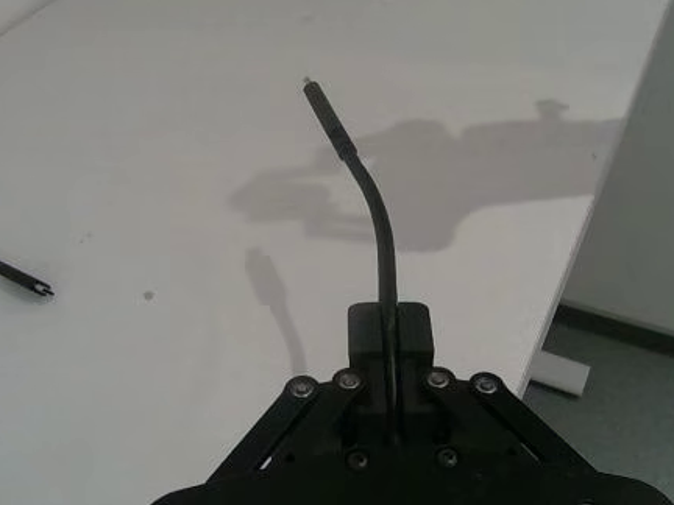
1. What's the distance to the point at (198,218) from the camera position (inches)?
13.4 in
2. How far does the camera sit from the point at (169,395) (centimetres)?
26.6 cm
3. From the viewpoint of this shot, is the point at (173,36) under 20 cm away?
No
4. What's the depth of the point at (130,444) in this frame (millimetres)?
252 mm
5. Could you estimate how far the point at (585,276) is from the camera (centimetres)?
104.8 cm
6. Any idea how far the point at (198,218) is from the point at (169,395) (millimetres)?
109 mm
